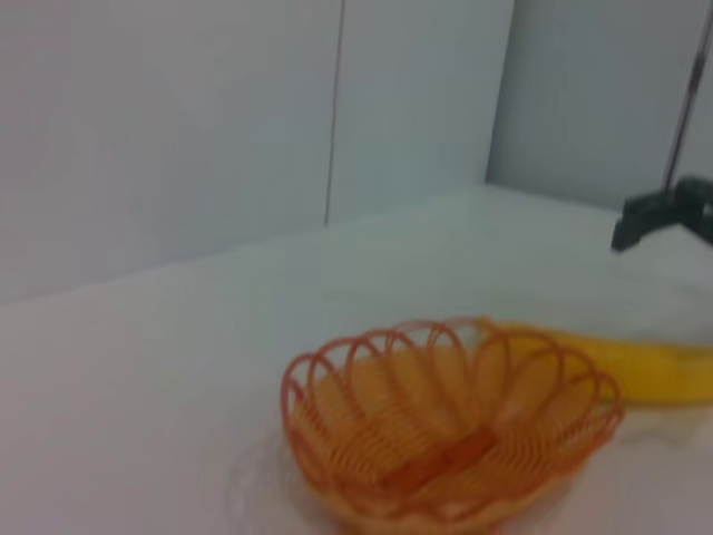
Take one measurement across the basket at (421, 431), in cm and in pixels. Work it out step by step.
Real size ≈ 15.1 cm
Opposite edges: (286, 435), (622, 417)
Size in the image = √((622 - 286)² + (435 - 417)²) = 336 px
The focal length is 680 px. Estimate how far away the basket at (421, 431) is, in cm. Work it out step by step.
Depth = focal length · real size / size in the image = 680 · 15.1 / 336 = 30.6 cm
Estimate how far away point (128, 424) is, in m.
0.348
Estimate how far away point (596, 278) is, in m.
0.628
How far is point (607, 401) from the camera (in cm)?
39.7
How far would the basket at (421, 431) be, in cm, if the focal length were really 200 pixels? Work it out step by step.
Depth = focal length · real size / size in the image = 200 · 15.1 / 336 = 9.0 cm
